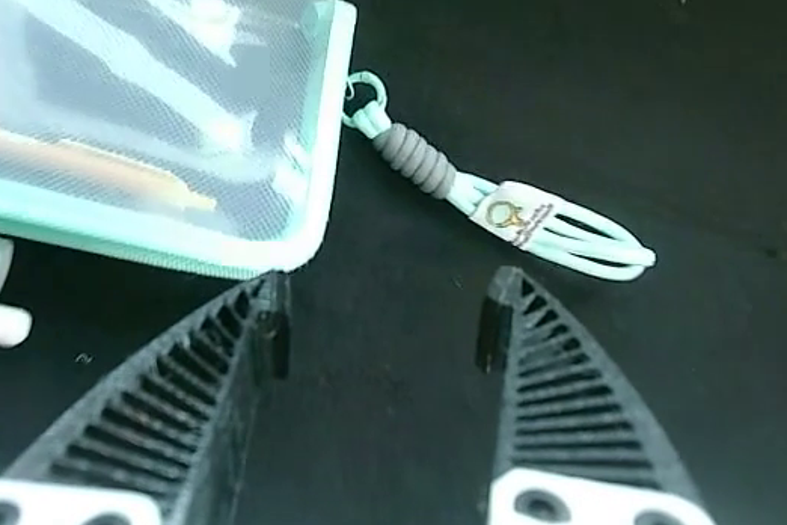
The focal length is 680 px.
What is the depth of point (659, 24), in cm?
37.4
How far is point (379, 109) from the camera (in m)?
0.288
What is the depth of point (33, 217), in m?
0.196
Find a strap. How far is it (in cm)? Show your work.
Position in the image: (545, 216)
Endpoints: (359, 110), (637, 278)
Size in the image = √((637 - 359)² + (278 - 110)²) = 325 px
True size ≈ 14.0 cm
Distance = focal length × true size / size in the image = 680 × 14.0 / 325 = 29.3 cm
